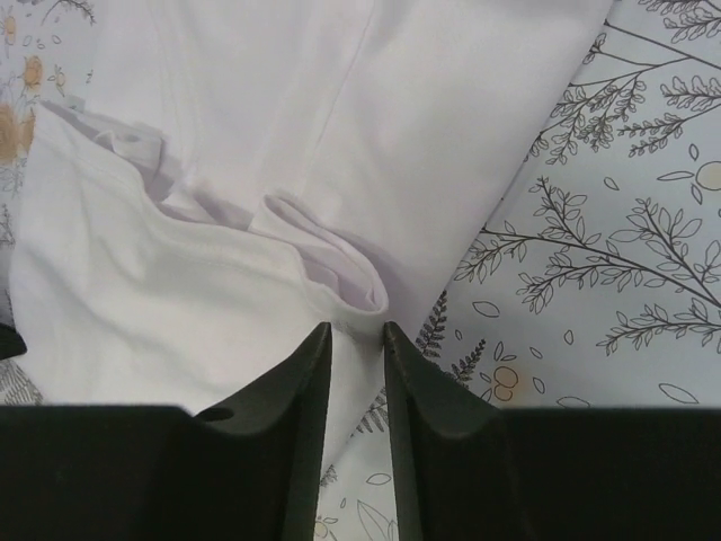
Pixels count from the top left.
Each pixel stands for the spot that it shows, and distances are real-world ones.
[INFO] measured distance point 89,127 to point 278,283: 15.6cm
[INFO] point 456,185 depth value: 16.6cm
[INFO] proximity winner point 316,431 vs point 452,470: point 452,470
